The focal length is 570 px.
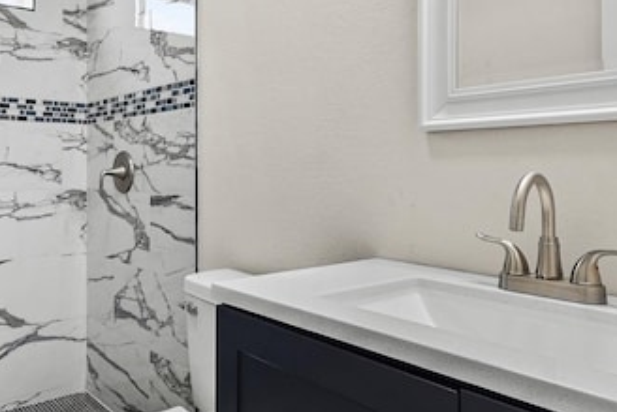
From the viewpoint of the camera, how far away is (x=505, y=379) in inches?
25.9

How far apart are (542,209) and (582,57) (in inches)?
11.5

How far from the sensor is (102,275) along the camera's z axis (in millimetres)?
2426

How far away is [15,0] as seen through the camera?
230 cm

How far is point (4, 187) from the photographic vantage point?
2.25 metres

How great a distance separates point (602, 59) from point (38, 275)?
2.22 metres

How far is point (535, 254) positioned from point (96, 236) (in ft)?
6.12

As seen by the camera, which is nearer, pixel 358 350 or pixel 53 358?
pixel 358 350

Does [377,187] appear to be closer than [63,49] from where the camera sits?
Yes

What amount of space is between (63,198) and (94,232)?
0.71ft

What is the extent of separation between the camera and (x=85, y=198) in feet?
8.25

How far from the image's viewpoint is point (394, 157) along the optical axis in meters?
1.38

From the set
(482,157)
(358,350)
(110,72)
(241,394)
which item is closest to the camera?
(358,350)

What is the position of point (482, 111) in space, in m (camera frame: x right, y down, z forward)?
(0.34, -0.19, 1.22)

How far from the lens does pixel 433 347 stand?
72 cm

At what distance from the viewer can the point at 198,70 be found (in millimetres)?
1918

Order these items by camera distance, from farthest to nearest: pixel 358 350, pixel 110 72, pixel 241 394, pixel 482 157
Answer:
pixel 110 72 → pixel 482 157 → pixel 241 394 → pixel 358 350

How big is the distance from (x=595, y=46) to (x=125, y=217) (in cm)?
176

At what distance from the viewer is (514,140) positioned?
3.93 ft

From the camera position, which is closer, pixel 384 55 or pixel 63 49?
pixel 384 55

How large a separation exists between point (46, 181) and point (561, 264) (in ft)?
6.78

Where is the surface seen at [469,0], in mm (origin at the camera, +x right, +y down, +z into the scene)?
(326, -433, 1254)

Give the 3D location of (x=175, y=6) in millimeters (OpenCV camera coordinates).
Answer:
(-488, -731, 1993)
